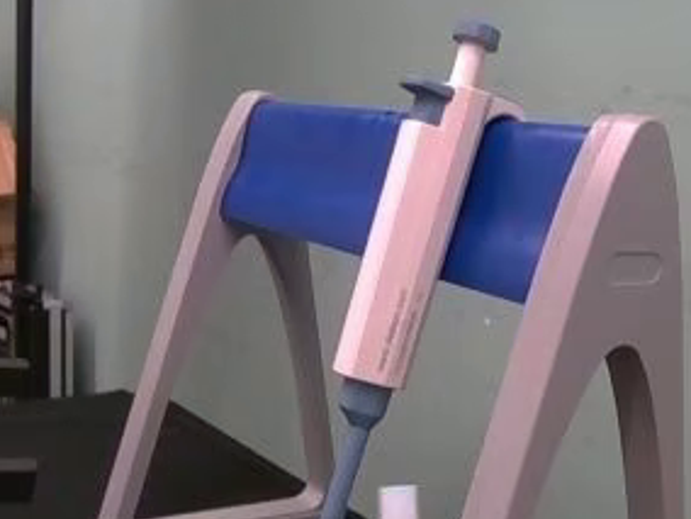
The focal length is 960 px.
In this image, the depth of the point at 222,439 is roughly 780 millimeters.
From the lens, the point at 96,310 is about 1747 millimeters away.
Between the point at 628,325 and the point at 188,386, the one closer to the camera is the point at 628,325.
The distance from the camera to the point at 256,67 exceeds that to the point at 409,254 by 903 millimeters.
